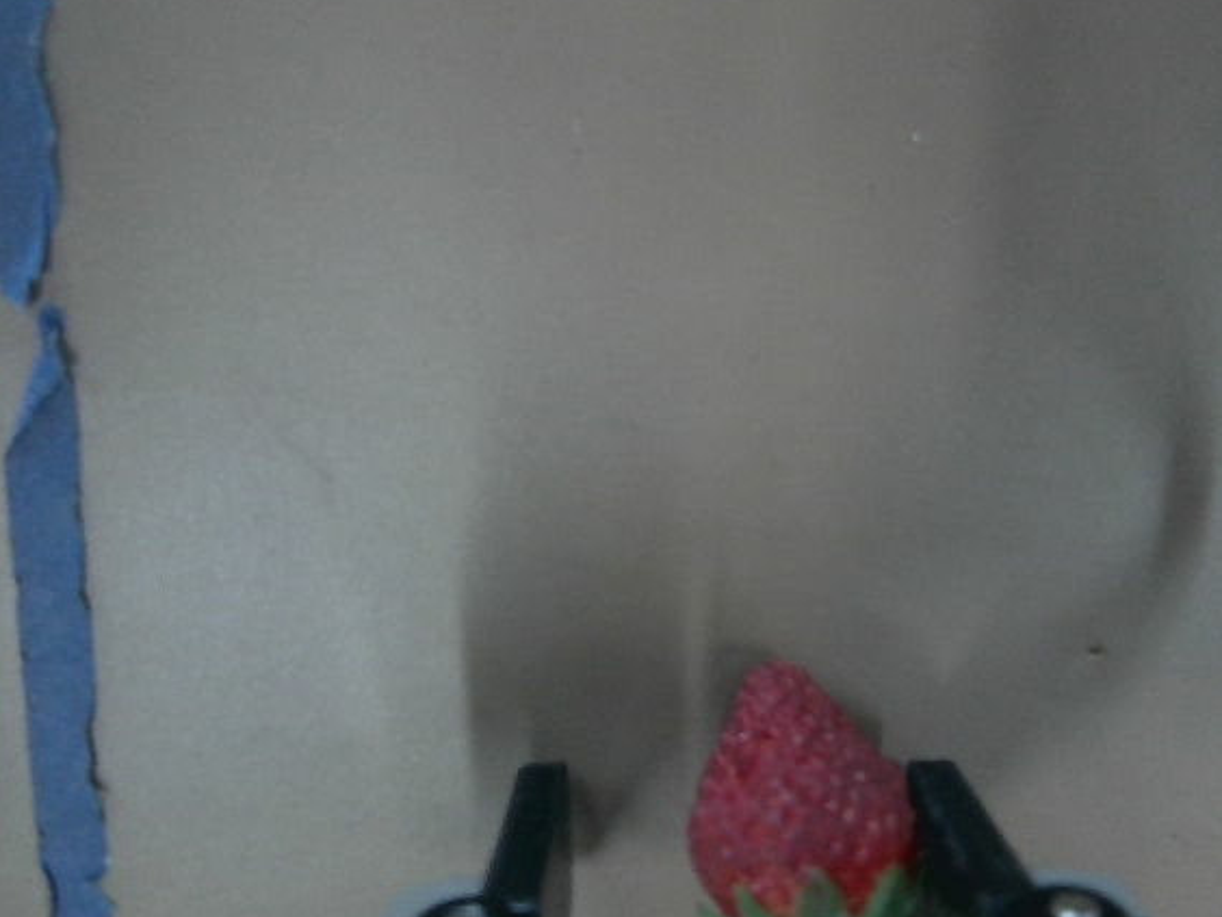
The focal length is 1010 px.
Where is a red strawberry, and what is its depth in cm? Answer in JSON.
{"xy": [802, 855], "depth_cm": 12.9}
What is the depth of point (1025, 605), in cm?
15.4
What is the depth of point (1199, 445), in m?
0.15
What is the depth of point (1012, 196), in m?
0.14
